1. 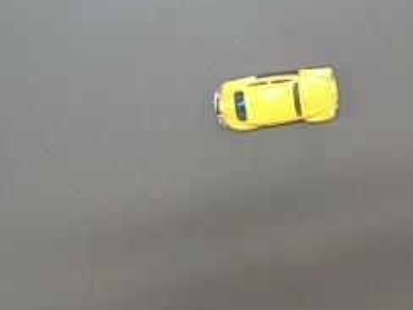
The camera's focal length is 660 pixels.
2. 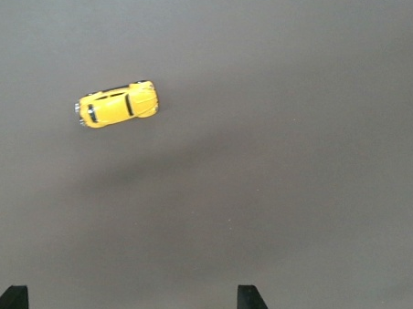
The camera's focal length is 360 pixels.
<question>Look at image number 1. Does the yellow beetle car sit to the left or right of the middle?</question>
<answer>right</answer>
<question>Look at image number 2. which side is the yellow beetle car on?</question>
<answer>left</answer>
